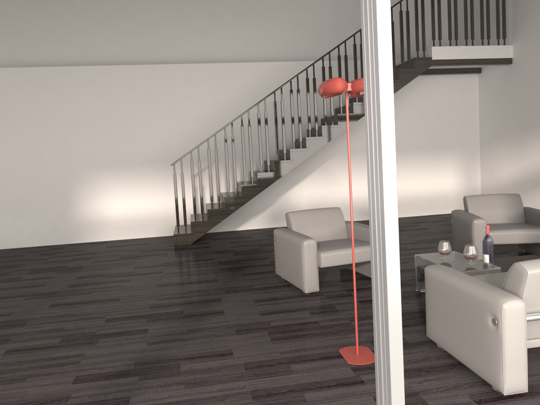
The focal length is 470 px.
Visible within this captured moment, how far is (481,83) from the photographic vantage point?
29.5ft

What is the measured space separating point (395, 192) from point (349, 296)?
2769mm

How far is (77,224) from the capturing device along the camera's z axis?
8.02 m

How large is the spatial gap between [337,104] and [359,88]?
592 cm

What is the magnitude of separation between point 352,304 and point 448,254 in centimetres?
95

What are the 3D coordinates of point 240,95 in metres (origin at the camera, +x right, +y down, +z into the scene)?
(-0.53, -1.59, 8.35)

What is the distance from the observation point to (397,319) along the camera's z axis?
1.80m

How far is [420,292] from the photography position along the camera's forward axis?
4.31 meters

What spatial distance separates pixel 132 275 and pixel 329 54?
4588 mm

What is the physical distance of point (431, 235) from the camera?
277 inches

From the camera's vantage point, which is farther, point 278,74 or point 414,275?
point 278,74

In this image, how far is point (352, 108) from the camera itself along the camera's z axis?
771 centimetres

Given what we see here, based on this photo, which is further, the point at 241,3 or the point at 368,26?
the point at 241,3

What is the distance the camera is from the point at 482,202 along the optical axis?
563 centimetres

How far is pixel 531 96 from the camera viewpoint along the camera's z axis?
7.71m

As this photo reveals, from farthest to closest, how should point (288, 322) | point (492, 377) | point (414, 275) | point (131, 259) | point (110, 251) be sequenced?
point (110, 251), point (131, 259), point (414, 275), point (288, 322), point (492, 377)

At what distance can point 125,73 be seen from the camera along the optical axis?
8.01m

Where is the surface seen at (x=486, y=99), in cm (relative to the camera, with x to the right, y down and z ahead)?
(411, -161, 888)

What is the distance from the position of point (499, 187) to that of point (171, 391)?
304 inches

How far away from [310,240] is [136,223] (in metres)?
4.66

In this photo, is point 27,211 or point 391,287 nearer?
point 391,287

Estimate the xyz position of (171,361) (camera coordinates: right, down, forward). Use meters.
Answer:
(-0.66, 1.19, 3.14)

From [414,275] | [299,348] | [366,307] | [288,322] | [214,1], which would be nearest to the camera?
[299,348]
